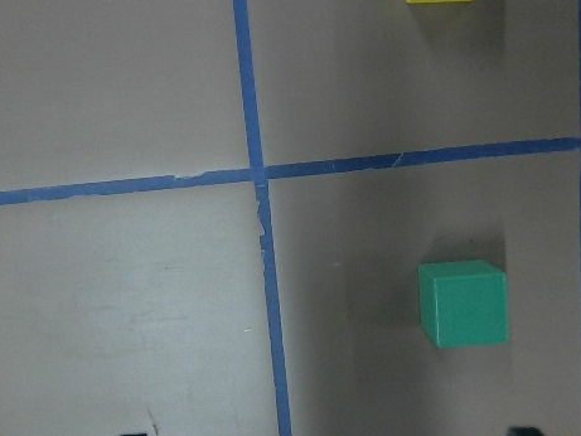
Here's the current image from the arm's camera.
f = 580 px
### What depth would a depth sensor at the camera report for the green block located at <464, 304>, in centimeters? No need to be exact.
Approximately 40cm

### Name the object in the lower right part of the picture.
It is a green cube-shaped block.

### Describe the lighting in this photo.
Dim and uneven, with soft shadows

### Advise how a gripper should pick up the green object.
Grip two opposite sides

### So how far is the spot at pixel <165, 422> from the spot at pixel <105, 415>, in centimeters? No need to be exact.
Approximately 5cm

### what's the real distance the spot at pixel <392, 209> to the green block located at <464, 304>
Measure in centimeters. No need to be exact.
Approximately 9cm

